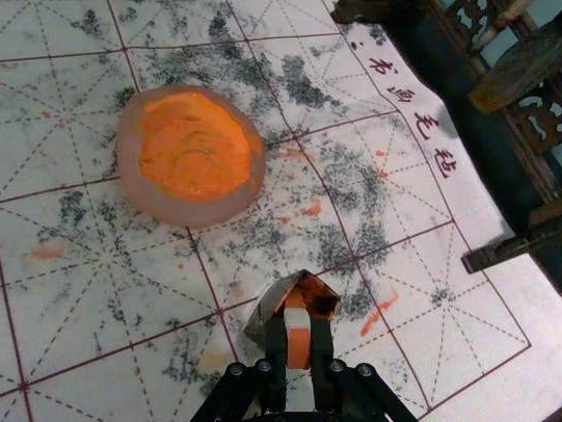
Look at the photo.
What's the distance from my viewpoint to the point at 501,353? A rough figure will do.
28 cm.
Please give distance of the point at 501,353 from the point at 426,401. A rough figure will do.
7 cm.
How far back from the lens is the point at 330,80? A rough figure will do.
34 cm.
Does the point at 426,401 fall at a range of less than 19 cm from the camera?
No.
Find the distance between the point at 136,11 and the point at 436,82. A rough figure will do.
27 cm.
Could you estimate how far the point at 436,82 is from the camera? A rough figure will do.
38 cm.
